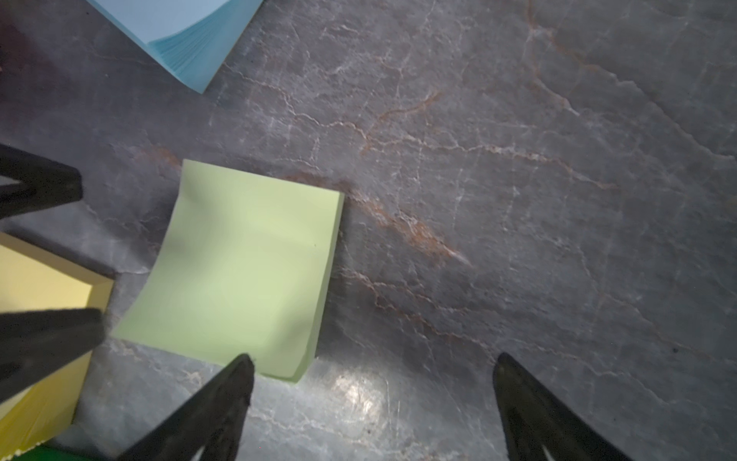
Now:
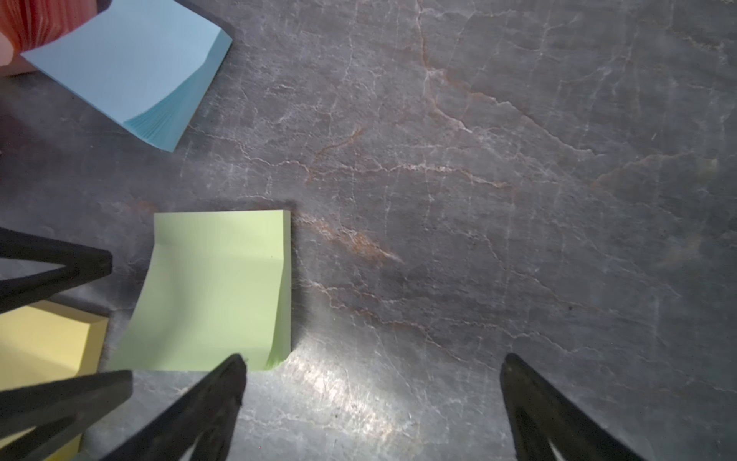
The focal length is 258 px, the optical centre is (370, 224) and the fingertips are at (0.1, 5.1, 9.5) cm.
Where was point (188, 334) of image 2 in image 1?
[204, 315]
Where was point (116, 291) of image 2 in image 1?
[125, 251]
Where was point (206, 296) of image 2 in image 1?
[230, 272]
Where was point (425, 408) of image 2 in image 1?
[477, 439]
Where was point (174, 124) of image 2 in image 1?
[208, 57]
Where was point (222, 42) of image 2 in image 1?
out of view
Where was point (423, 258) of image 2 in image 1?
[497, 263]
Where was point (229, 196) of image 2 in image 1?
[265, 156]
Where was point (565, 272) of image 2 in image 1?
[675, 306]
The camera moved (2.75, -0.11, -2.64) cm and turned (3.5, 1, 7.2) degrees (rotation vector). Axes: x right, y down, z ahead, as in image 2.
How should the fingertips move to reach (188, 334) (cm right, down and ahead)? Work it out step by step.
Same point in image 1: (204, 315)
Lens distortion: small
Corrected for the turn = (204, 315) rotated by (-3.5, -1, -7.2) degrees = (207, 356)
Shift in y = 356 - 334 = 22 px
Pixels from centre = 356 - 224 = 132 px
Depth = (focal length * move down - pixels from centre * move ahead) / shift = (258 * (-0.11) - 132 * (-2.64)) / 22 = (-28.38 - (-348.48)) / 22 = 320.1 / 22 = 14.6 cm
Right of the camera ≈ -10.3 cm
Down from the camera ≈ 5.8 cm
Offset = (right, down, depth) - fingertips = (-10.3, 5.8, 14.6) - (0.1, 5.1, 9.5) = (-10.4, 0.7, 5.1) cm
Would closing now pinch that exact spot? no
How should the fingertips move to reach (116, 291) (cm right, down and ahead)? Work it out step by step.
Same point in image 1: (125, 251)
Lens distortion: small
Corrected for the turn = (125, 251) rotated by (-3.5, -1, -7.2) degrees = (120, 299)
Shift in y = 299 - 291 = 8 px, too small to triangulate
Estimated depth ≈ 15.7 cm
Right of the camera ≈ -15.5 cm
Down from the camera ≈ 3.8 cm
Offset = (right, down, depth) - fingertips = (-15.5, 3.8, 15.7) - (0.1, 5.1, 9.5) = (-15.6, -1.3, 6.2) cm
Would closing now pinch that exact spot? no
